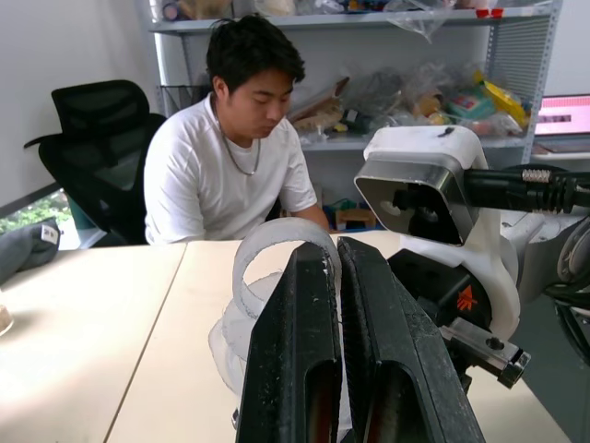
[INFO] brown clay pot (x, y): No brown clay pot in view
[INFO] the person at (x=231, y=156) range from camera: 90.2 cm
